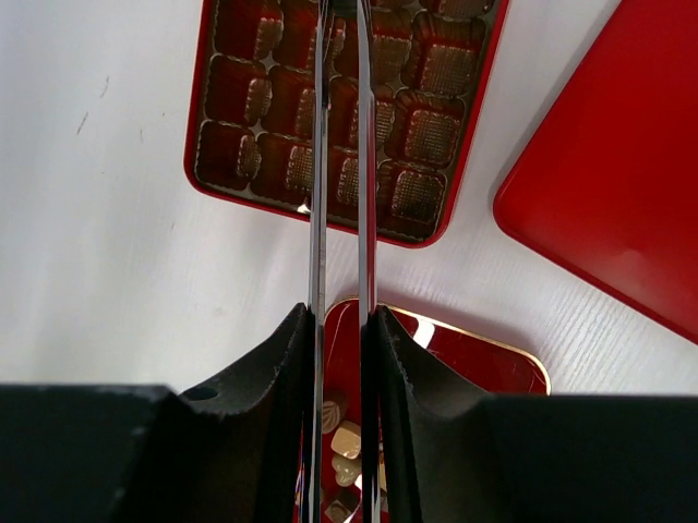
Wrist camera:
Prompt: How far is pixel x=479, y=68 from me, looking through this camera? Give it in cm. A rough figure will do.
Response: 23 cm

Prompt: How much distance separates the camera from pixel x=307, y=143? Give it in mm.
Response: 317 mm

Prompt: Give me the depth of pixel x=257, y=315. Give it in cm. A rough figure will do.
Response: 36 cm

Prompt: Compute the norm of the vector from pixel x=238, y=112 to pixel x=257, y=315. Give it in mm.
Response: 164 mm

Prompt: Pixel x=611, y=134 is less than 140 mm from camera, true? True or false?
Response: false

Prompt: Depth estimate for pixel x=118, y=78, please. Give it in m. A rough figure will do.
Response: 0.36 m

